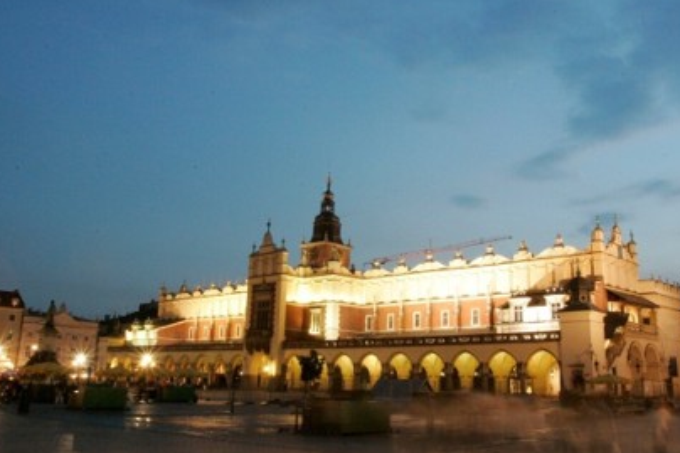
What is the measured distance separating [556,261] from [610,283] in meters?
4.57

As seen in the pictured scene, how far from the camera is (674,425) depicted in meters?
28.1

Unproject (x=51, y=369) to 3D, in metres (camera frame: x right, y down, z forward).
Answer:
(-16.24, 8.05, 42.33)

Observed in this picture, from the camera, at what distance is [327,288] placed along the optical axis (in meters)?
72.8

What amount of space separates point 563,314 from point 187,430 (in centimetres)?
3352

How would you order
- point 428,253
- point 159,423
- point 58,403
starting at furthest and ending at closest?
point 428,253, point 58,403, point 159,423

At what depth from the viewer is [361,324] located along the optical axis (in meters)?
73.2

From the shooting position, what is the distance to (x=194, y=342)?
8091cm

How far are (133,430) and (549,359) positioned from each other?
1420 inches

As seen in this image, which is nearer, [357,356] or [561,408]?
[561,408]

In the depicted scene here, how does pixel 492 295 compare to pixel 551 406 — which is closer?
pixel 551 406

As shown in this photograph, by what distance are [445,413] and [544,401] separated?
11560 millimetres

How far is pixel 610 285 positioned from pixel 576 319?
486 inches

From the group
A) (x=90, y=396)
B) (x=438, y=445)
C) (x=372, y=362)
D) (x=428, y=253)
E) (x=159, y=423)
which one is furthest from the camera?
(x=428, y=253)

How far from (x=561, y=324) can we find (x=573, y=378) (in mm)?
3648

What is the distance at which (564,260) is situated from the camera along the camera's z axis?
198 ft

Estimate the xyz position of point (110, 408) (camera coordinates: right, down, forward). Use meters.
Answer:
(-9.84, 7.80, 32.28)

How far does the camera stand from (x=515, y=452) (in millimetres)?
17508

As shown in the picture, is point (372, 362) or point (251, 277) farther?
point (251, 277)

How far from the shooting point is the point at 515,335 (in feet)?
171

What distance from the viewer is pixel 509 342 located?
171 feet

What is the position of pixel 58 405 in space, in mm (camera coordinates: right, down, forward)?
(-13916, 8814, 37251)

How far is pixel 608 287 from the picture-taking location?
58379mm
